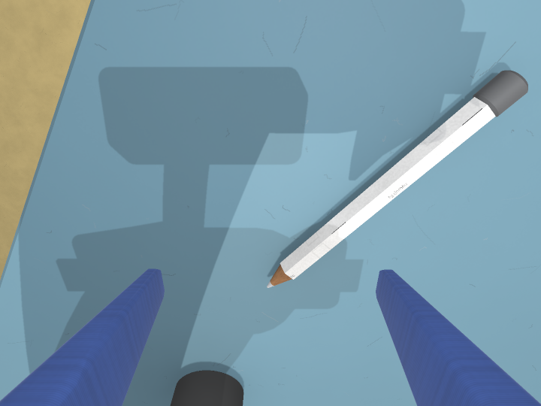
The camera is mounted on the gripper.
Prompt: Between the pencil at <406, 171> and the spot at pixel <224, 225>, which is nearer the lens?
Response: Closer: the pencil at <406, 171>

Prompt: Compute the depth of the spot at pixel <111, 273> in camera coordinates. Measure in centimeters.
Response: 13.4 centimeters, roughly.

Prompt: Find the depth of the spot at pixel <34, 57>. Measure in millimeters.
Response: Approximately 745 millimeters.

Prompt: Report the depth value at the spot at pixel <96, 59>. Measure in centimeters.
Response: 9.4 centimeters.

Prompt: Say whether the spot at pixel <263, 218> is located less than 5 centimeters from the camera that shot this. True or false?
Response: false

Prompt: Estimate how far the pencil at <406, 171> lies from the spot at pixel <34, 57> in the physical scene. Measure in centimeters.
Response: Around 97.8 centimeters, point to point.

